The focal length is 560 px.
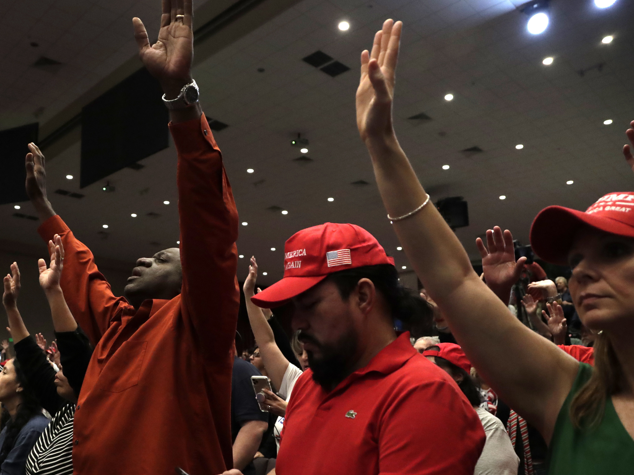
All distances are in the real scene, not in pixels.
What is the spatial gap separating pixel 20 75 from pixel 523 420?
804 cm

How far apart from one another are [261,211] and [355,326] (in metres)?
12.4

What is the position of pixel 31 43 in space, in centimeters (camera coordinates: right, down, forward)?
(-372, -253, 724)

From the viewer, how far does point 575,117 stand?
9.07 metres

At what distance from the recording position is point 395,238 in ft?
51.0

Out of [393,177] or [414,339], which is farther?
[414,339]

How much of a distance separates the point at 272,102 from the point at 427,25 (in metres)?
2.78

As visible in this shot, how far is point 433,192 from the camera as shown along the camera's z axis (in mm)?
12443

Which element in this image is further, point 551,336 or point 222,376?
point 551,336

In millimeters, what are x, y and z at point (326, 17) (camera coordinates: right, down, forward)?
(118, -2649, 6673)

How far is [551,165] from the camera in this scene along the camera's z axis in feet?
35.9

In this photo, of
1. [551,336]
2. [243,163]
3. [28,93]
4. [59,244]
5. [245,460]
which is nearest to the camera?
[59,244]

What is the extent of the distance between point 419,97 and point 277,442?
6.62 meters

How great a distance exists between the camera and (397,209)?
107 centimetres

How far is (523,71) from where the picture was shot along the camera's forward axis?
25.7 ft

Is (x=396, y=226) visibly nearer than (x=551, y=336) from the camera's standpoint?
Yes

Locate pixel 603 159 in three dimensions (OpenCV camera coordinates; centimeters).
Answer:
(551, -151, 1069)

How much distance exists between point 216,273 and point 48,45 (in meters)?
7.15

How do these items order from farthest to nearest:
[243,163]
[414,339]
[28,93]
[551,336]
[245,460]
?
[243,163], [28,93], [414,339], [551,336], [245,460]

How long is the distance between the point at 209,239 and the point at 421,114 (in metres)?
8.12

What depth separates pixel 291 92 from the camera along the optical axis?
8.38 metres

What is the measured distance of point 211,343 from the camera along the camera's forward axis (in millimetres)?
1588

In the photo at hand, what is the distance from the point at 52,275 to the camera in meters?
2.36
